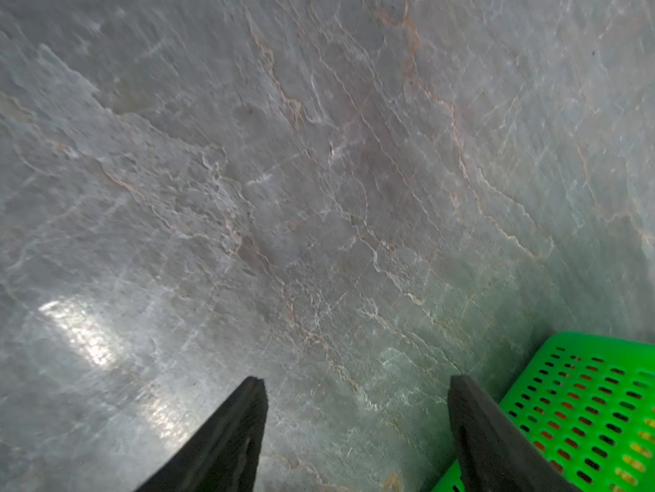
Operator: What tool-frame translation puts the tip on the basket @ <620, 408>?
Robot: 14.5 centimeters right, 5.6 centimeters down, 3.1 centimeters forward.
